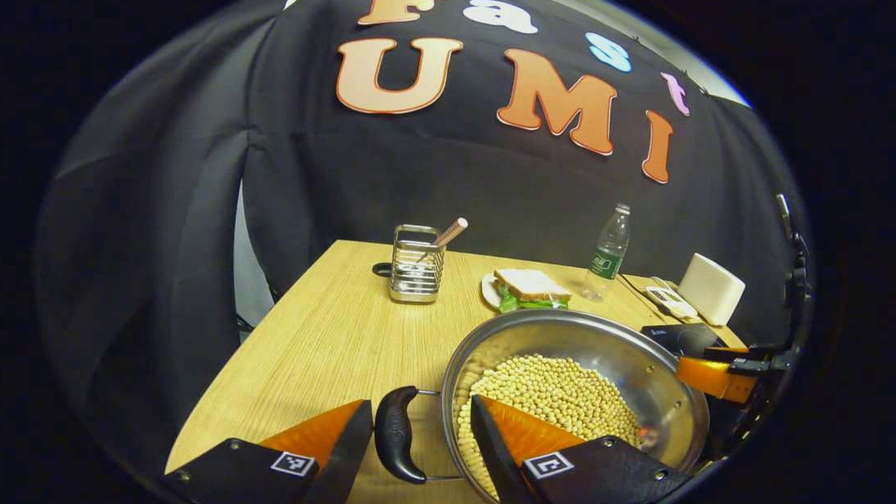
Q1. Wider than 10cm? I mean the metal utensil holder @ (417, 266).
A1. No

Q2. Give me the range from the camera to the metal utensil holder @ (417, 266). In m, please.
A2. 0.361m

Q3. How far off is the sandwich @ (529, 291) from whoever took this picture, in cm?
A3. 36.0cm

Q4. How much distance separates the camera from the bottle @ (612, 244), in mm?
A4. 386mm

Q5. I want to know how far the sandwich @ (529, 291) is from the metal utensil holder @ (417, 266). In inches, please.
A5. 6.7in

